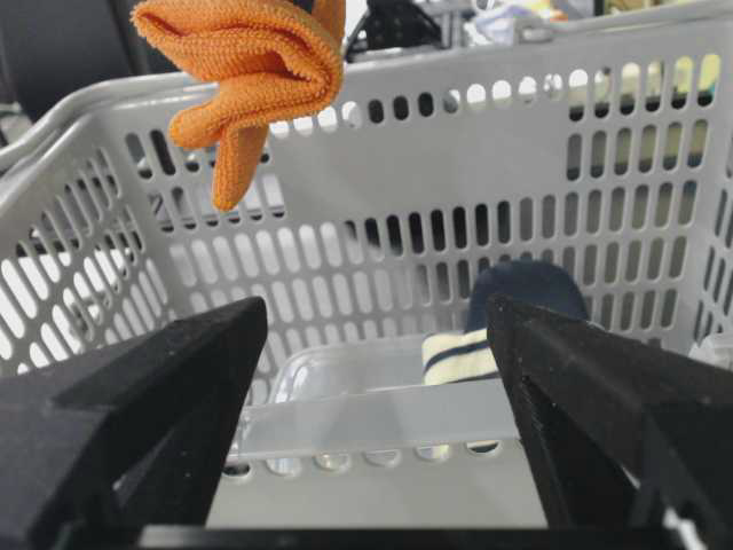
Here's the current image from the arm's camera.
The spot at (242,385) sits 14.1 centimeters from the camera.
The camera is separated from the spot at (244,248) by 45.4 centimeters.
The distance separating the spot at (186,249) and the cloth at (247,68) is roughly 20.6 centimeters.
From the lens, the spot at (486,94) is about 40.9 centimeters away.
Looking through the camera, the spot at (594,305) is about 47.8 centimeters away.
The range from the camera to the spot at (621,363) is 10.2 centimeters.
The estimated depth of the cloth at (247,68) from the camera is 27.9 centimeters.
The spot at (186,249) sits 46.5 centimeters from the camera.
